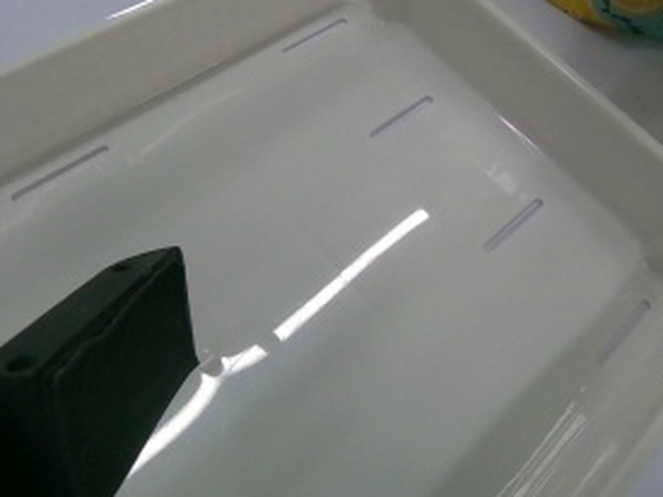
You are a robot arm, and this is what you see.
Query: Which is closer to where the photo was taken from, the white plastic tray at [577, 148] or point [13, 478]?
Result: Point [13, 478].
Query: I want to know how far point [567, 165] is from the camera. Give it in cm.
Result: 20.5cm.
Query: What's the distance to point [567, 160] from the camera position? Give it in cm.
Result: 20.3cm.
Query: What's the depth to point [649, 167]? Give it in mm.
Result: 175mm.
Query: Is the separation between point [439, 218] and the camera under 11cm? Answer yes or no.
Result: No.
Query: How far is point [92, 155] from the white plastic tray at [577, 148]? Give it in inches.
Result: 7.2in.
